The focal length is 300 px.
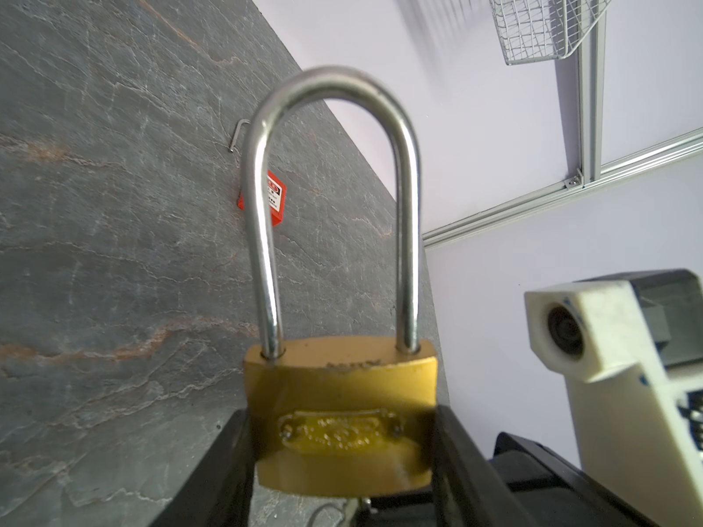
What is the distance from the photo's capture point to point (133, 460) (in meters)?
0.149

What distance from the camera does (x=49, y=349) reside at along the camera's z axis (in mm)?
133

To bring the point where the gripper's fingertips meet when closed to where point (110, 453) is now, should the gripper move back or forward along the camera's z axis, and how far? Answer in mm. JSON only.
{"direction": "forward", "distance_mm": 48}

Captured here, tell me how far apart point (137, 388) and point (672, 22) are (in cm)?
78.6

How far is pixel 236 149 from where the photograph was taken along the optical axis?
0.924 ft

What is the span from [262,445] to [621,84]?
29.77 inches

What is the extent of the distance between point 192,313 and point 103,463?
0.278 feet

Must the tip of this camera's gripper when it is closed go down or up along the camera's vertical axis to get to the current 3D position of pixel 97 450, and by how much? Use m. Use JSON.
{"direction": "down", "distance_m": 0.035}

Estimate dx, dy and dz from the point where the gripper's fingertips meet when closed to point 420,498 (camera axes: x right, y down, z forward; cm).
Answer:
(3.2, 3.3, 2.0)

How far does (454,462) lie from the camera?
0.244 ft

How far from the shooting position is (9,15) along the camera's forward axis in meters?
0.153

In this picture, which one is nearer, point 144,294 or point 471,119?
point 144,294

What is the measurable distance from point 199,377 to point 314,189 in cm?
26.4

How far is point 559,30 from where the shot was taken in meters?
0.463

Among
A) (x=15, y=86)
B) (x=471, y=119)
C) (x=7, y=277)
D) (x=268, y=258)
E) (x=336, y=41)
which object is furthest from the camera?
(x=471, y=119)

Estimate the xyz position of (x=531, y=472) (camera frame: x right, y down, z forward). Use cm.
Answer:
(7.1, 7.8, 12.3)

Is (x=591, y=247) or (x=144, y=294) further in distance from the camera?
(x=591, y=247)

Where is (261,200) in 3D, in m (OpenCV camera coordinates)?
(-0.023, -0.015, 0.075)

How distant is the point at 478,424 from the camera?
0.638 metres

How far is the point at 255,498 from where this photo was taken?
20.2cm

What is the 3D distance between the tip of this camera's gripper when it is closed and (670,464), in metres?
0.106

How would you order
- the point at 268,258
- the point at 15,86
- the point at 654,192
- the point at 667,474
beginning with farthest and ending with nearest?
the point at 654,192
the point at 15,86
the point at 667,474
the point at 268,258

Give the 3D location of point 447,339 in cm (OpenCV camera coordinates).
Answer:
(23.1, 17.1, 73.7)

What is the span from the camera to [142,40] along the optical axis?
8.79 inches

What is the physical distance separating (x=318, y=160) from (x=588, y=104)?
19.49 inches

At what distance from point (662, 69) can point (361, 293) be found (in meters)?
0.622

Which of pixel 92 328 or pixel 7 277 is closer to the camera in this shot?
pixel 7 277
